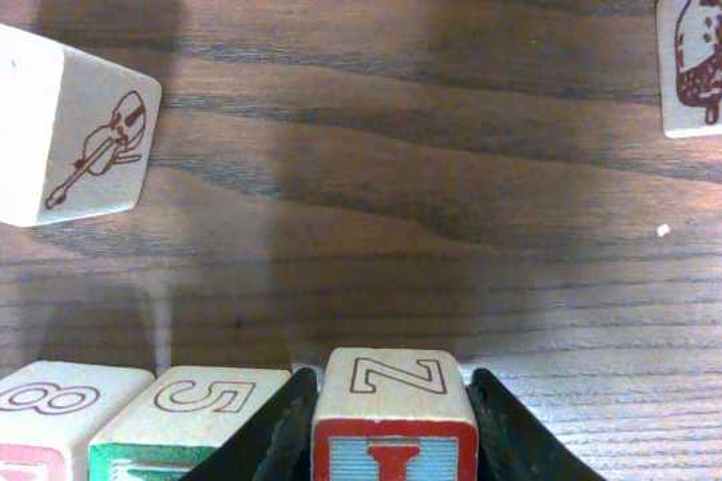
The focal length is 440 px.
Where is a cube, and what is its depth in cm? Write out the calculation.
Location: (56, 108)
Edges: (22, 225), (61, 45)
Size in pixels = sqrt((61 - 22)^2 + (225 - 45)^2) = 184 px
Actual size: about 2.9 cm
Distance from the camera = focal length * actual size / size in pixels = 440 * 2.9 / 184 = 6.9 cm
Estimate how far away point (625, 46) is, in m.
0.09
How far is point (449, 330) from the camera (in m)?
0.10
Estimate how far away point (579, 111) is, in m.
0.10
